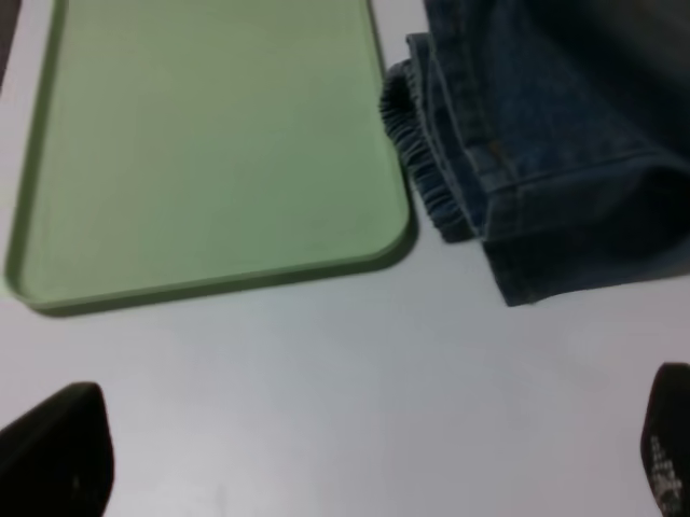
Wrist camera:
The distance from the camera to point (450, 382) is 0.304 m.
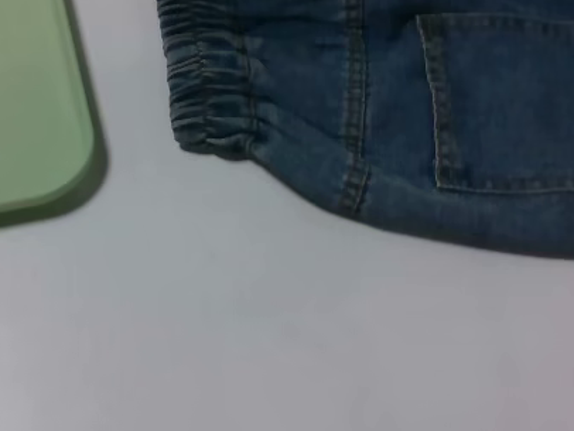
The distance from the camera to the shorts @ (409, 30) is 0.466 m.
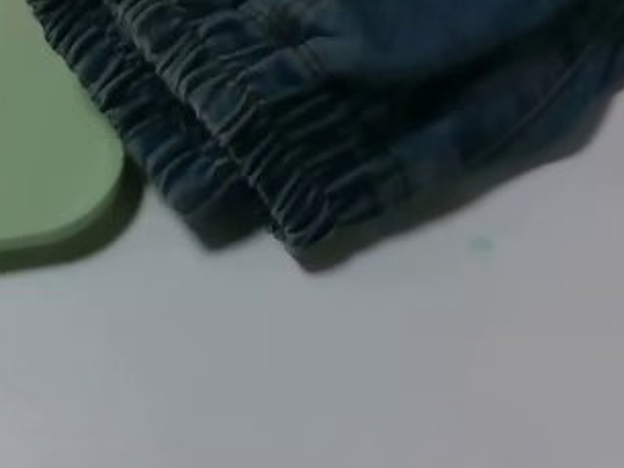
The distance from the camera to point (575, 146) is 0.323 m.
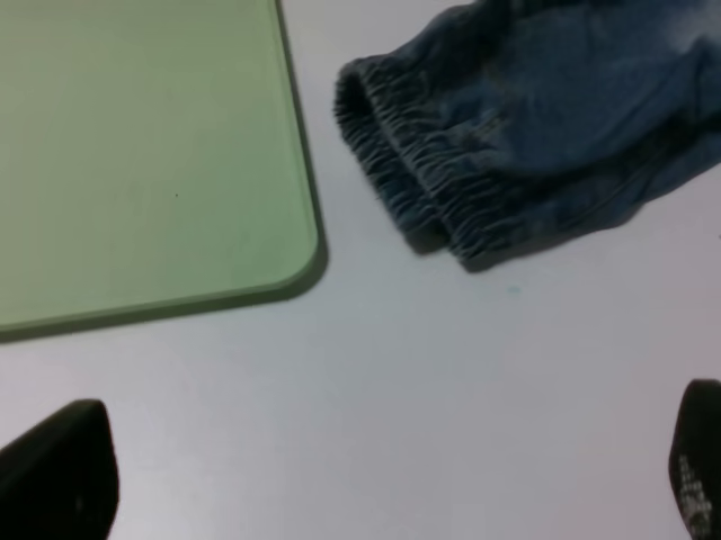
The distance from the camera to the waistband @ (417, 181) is 0.300 m.
